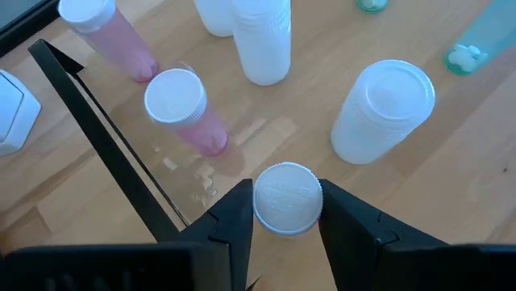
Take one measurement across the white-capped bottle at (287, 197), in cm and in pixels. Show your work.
Physical span ≈ 2.7 cm
Endpoints: (287, 162), (287, 235)
Span in pixels = 235 - 162 = 73 px
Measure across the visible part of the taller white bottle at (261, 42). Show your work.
Physical span ≈ 3.3 cm
Endpoints: (235, 42), (291, 42)
Span in pixels = 291 - 235 = 56 px
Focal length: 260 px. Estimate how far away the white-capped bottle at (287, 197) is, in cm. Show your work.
Depth = focal length · physical span / span in pixels = 260 · 2.7 / 73 = 9.6 cm
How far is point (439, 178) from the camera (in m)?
0.290
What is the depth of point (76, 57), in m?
0.379
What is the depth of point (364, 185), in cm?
29.5
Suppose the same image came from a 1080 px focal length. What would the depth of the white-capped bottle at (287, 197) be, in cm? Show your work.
Depth = focal length · physical span / span in pixels = 1080 · 2.7 / 73 = 39.9 cm
